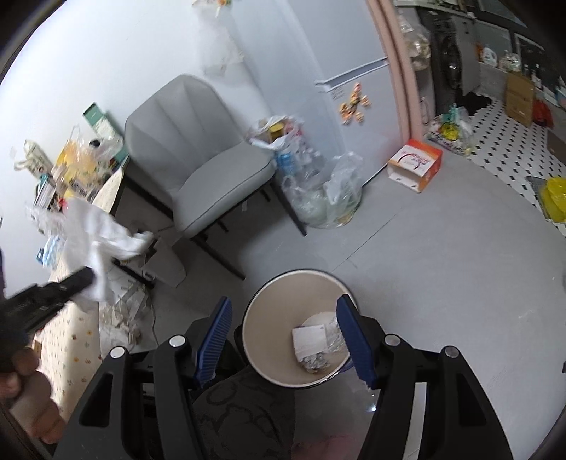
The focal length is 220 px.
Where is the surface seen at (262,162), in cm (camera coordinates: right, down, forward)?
(-7.1, -27.8, 72.1)

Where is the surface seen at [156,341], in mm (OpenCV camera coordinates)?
(-765, 602, 1060)

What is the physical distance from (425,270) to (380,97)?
771 mm

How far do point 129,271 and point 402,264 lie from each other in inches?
60.73

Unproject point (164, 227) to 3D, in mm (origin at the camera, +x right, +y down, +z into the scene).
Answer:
(-761, -100, 1252)

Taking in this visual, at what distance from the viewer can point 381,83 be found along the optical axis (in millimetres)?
707

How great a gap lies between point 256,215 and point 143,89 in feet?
3.183

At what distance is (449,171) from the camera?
86.4 centimetres

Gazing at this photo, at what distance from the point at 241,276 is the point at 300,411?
664 millimetres

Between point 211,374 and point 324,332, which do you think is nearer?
point 211,374

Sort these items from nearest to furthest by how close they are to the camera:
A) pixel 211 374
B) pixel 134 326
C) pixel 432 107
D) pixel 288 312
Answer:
pixel 211 374
pixel 288 312
pixel 432 107
pixel 134 326

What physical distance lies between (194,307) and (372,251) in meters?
0.939

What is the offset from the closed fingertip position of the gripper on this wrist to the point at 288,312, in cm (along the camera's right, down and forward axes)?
(1.2, 14.4, 41.6)

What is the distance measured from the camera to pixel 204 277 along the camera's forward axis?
3.814 ft

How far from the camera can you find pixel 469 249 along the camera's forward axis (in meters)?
0.643

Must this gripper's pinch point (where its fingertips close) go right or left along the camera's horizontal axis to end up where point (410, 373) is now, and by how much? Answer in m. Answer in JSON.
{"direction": "right", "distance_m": 0.041}

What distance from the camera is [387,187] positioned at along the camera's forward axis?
985mm

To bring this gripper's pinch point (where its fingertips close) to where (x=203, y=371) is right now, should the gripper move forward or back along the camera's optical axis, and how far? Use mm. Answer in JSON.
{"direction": "back", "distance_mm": 65}

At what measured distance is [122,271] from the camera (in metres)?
1.201

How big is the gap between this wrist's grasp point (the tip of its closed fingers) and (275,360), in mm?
412

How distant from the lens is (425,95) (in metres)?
0.848

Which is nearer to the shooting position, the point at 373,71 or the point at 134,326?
the point at 373,71

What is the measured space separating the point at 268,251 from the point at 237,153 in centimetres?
48.7

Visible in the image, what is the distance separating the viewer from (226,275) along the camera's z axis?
110.3 cm

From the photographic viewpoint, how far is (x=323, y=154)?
1024mm

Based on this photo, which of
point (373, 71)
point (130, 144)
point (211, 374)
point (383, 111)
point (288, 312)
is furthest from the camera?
point (383, 111)

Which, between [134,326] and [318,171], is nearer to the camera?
[318,171]
